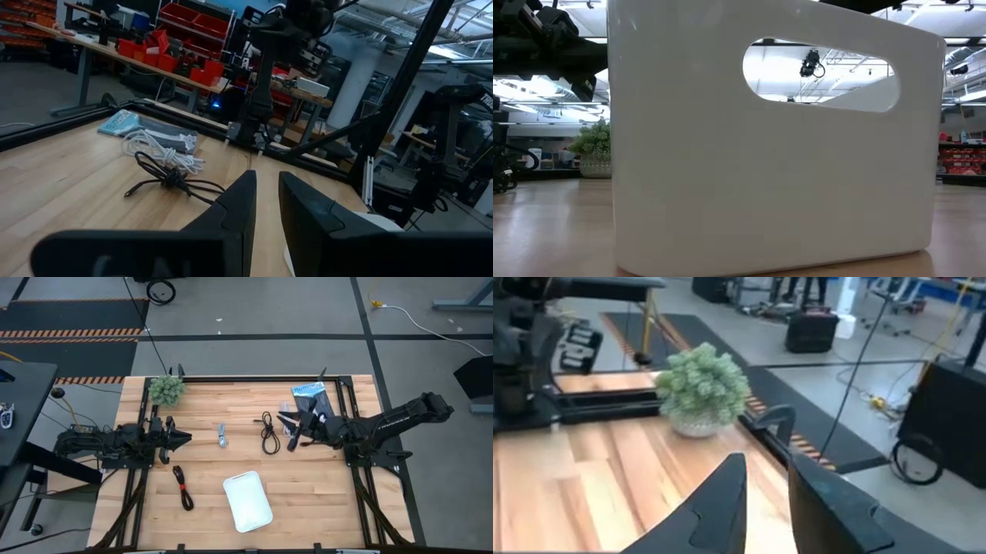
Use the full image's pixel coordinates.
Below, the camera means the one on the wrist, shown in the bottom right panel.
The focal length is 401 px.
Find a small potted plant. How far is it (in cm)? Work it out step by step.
Position in the image: (701, 391)
Opposite edges: (662, 413), (738, 366)
Apparent span = sqrt((738 - 662)^2 + (413 - 366)^2) = 89 px
True span ≈ 13.8 cm
Depth = focal length * true span / apparent span = 401 * 13.8 / 89 = 62.2 cm
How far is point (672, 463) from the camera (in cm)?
58.7
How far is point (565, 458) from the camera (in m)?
0.55
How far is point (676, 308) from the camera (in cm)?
425.8
